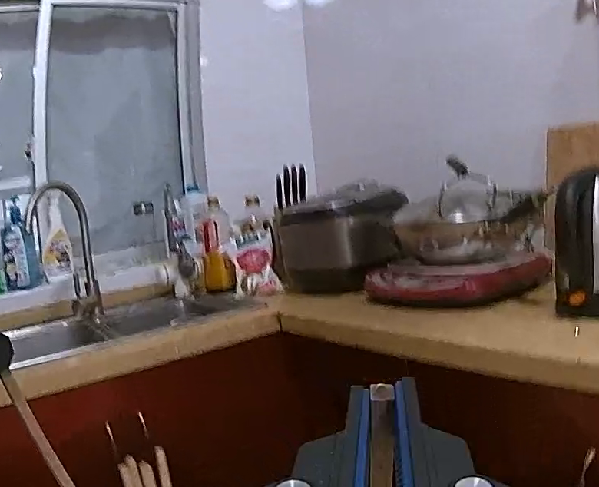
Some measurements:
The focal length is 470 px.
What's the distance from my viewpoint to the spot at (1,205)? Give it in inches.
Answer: 47.8
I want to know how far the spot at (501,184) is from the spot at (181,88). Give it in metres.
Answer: 1.158
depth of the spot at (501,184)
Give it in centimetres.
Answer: 114.8
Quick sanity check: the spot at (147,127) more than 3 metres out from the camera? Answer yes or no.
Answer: no
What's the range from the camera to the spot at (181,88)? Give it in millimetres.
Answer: 1637
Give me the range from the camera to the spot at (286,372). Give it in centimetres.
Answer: 101.9
